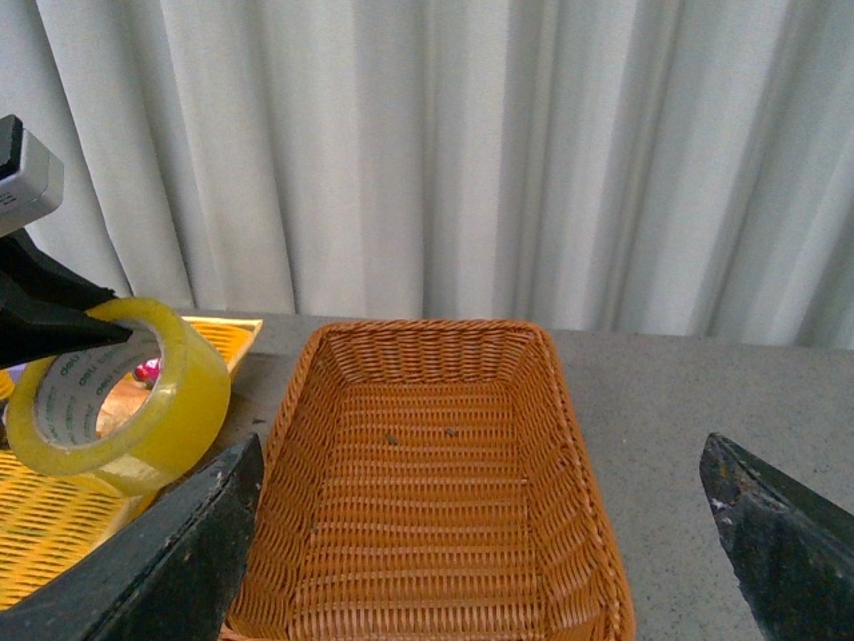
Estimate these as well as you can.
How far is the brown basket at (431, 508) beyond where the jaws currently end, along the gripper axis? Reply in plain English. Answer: Around 21.4 cm to go.
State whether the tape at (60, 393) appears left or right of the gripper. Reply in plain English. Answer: That's left.
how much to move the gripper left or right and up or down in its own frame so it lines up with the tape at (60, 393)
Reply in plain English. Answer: Move the gripper 22.7 cm left and 12.2 cm down.
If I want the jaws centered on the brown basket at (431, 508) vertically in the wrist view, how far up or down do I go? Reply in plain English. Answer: Target offset 26.2 cm down.
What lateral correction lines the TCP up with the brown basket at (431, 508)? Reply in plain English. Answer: Should be 0.5 cm left.
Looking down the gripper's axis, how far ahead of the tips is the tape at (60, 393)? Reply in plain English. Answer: 17.5 cm along the approach axis.
